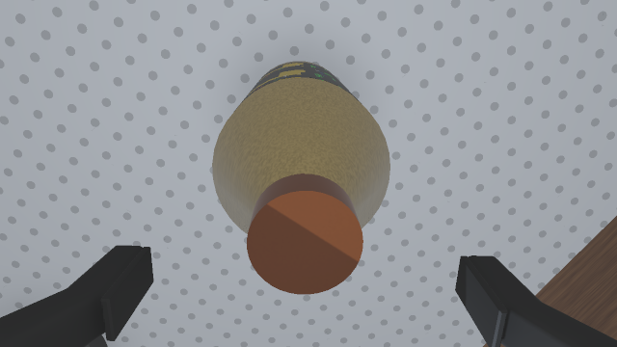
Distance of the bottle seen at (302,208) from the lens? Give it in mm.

Around 101 mm

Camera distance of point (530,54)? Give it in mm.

Around 277 mm

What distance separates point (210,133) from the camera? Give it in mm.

Around 288 mm

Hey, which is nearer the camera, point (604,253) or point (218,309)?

Point (218,309)

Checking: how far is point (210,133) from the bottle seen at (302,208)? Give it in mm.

Around 202 mm

